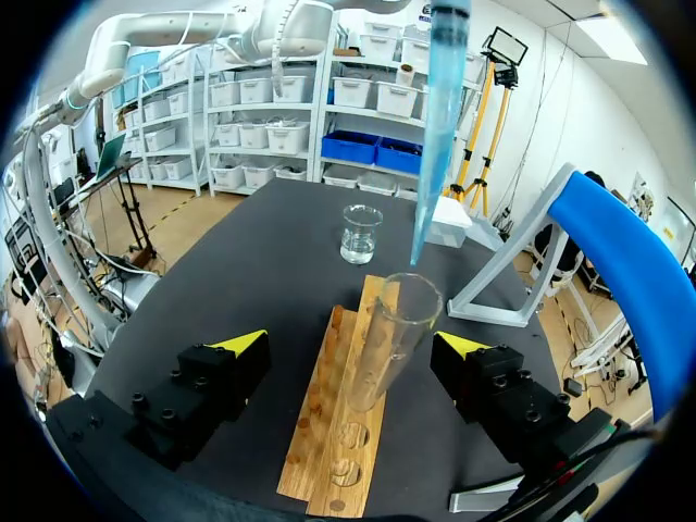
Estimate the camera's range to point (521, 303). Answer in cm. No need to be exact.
36 centimeters.

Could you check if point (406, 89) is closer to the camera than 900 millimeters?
No.

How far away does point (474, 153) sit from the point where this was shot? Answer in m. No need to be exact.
1.85 meters.

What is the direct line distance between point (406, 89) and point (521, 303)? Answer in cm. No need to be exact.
148 centimeters.

